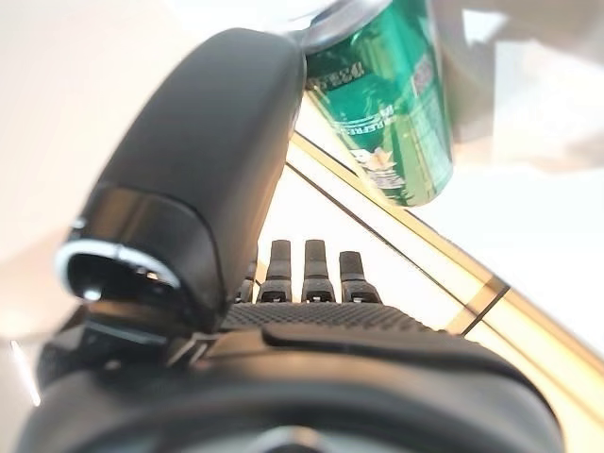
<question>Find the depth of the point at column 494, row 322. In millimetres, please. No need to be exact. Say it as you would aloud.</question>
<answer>Four hundred twenty-three millimetres</answer>
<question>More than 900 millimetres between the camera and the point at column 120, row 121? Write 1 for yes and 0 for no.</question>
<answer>0</answer>
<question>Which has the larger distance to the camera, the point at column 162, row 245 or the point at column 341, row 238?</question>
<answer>The point at column 341, row 238</answer>
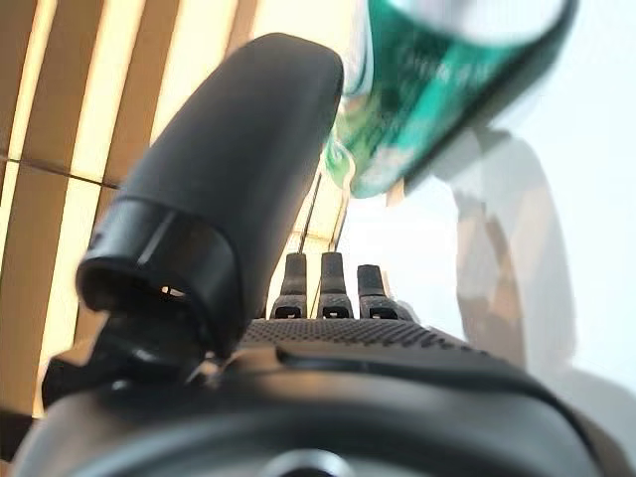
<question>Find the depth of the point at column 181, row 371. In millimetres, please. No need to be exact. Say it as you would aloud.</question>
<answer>Fifty-two millimetres</answer>
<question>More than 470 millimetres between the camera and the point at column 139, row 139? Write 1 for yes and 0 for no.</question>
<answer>1</answer>
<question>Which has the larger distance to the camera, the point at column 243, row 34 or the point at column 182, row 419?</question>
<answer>The point at column 243, row 34</answer>
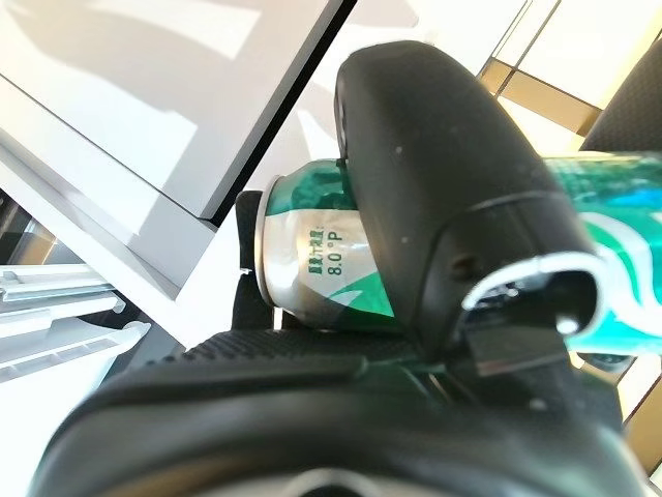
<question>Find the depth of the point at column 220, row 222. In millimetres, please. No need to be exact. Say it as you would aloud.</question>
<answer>Two hundred twenty-six millimetres</answer>
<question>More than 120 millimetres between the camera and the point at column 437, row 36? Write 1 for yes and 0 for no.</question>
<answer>1</answer>
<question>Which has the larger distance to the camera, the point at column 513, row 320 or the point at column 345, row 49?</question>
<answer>The point at column 345, row 49</answer>
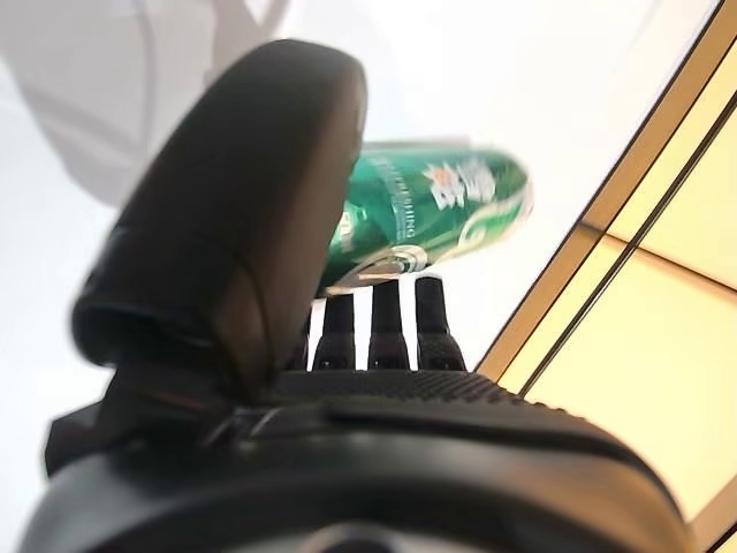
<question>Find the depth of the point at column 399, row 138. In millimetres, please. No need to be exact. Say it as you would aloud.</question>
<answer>One hundred ninety-three millimetres</answer>
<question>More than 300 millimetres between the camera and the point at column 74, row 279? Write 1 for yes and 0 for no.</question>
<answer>0</answer>
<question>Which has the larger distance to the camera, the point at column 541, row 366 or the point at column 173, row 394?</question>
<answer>The point at column 541, row 366</answer>
